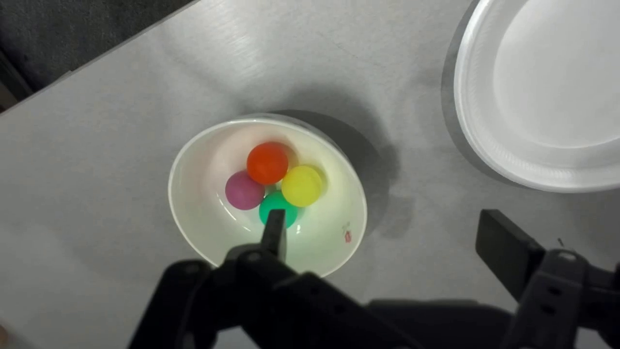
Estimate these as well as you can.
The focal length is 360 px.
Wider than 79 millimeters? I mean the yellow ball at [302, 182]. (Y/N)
N
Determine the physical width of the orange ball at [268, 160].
39 millimeters
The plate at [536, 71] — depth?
297 millimeters
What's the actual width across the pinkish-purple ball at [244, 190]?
38 millimeters
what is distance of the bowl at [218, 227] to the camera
377 millimeters
